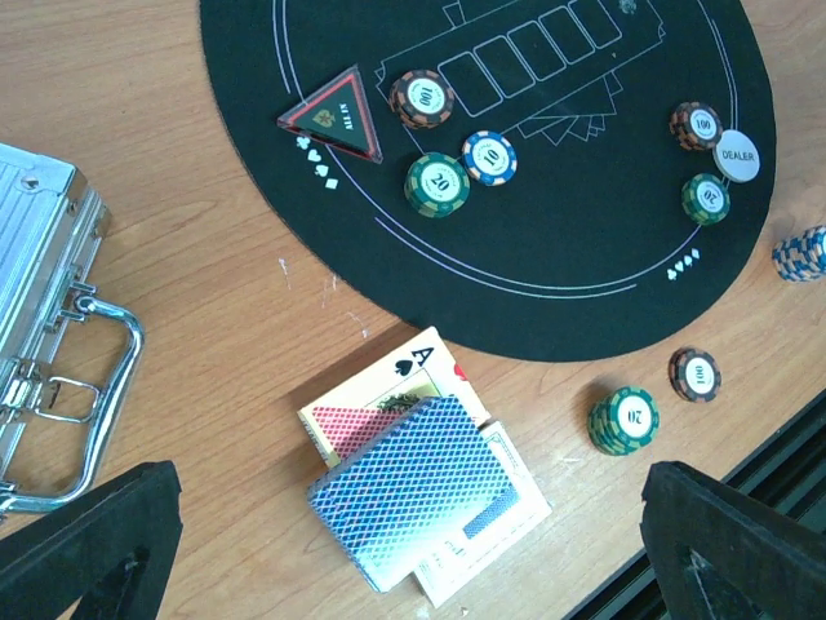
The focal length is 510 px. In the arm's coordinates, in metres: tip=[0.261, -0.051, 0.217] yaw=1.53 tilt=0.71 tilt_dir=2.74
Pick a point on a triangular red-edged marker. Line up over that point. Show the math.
Triangular red-edged marker: at (333, 116)
Spot straight below the gripper: (308, 448)
Offset right in the picture ≈ 0.006 m
Offset up in the picture ≈ 0.210 m
Picture right, in the arm's axes = (cos(yaw), sin(yaw)) = (cos(1.53), sin(1.53)) = (0.041, 0.999)
Picture up, in the arm's axes = (-sin(yaw), cos(yaw)) = (-0.999, 0.041)
Move = offset right · picture right + offset up · picture up = 0.006 · (0.041, 0.999) + 0.210 · (-0.999, 0.041) = (-0.210, 0.015) m
Target = tip + move = (0.261, -0.051) + (-0.210, 0.015) = (0.051, -0.036) m
Distance to move = √((-0.210)² + 0.015²) = 0.211 m
Lined up before the move (within 0.02 m)? 0.211 ≥ 0.02, so no
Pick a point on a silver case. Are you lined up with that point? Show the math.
Silver case: at (53, 216)
Spot straight below the gripper: (308, 448)
Offset right in the picture ≈ -0.121 m
Offset up in the picture ≈ 0.102 m
Picture right, in the arm's axes = (cos(yaw), sin(yaw)) = (cos(1.53), sin(1.53)) = (0.041, 0.999)
Picture up, in the arm's axes = (-sin(yaw), cos(yaw)) = (-0.999, 0.041)
Move = offset right · picture right + offset up · picture up = -0.121 · (0.041, 0.999) + 0.102 · (-0.999, 0.041) = (-0.107, -0.117) m
Target = tip + move = (0.261, -0.051) + (-0.107, -0.117) = (0.154, -0.168) m
Distance to move = √((-0.107)² + (-0.117)²) = 0.159 m
Lined up (within 0.02 m)? 0.159 ≥ 0.02, so no
